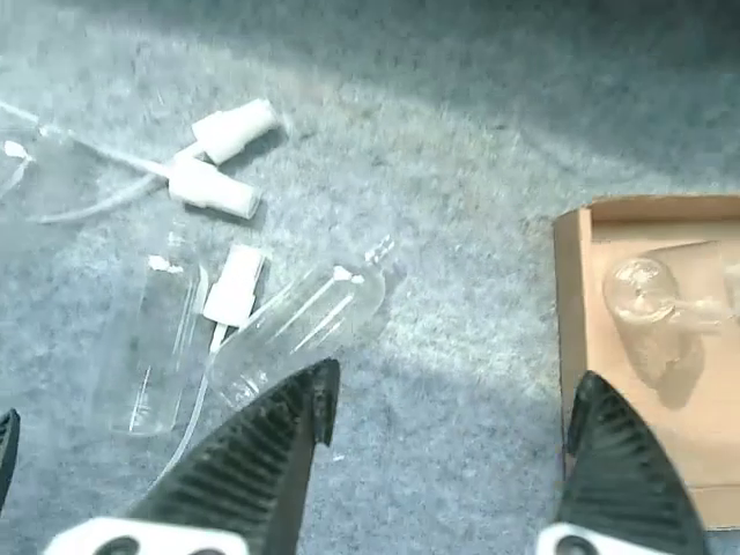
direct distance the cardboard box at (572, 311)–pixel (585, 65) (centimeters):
13.9
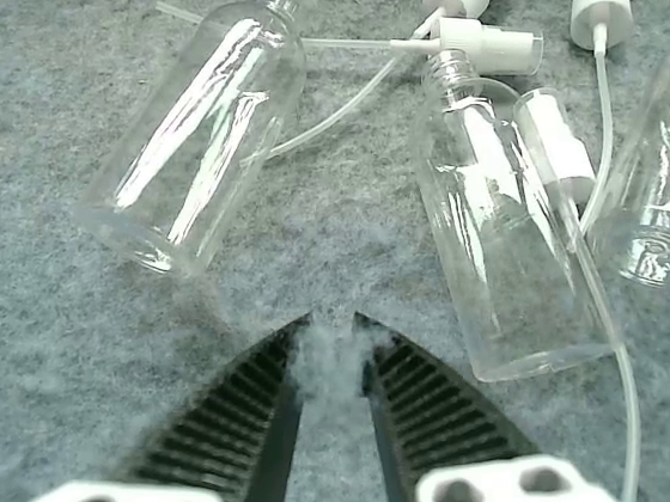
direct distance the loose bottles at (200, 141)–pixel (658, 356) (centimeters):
16.0
